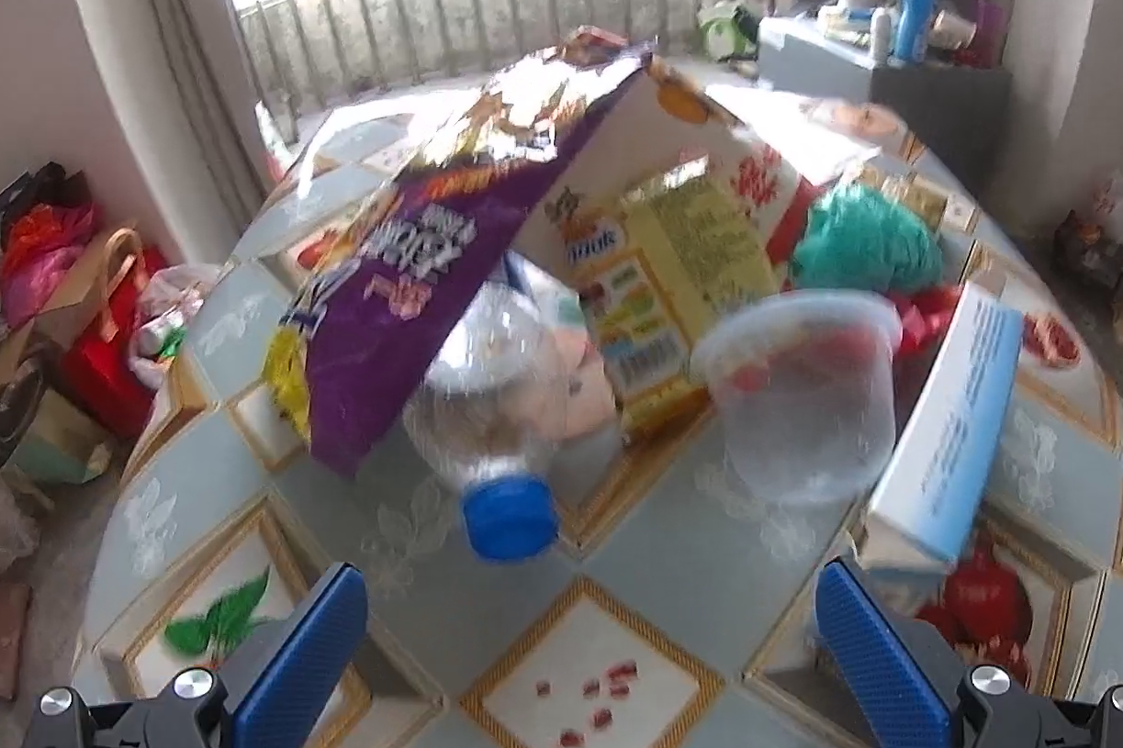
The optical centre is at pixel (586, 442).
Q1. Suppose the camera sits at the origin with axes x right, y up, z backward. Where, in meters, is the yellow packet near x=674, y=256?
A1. (0.034, 0.067, -0.235)

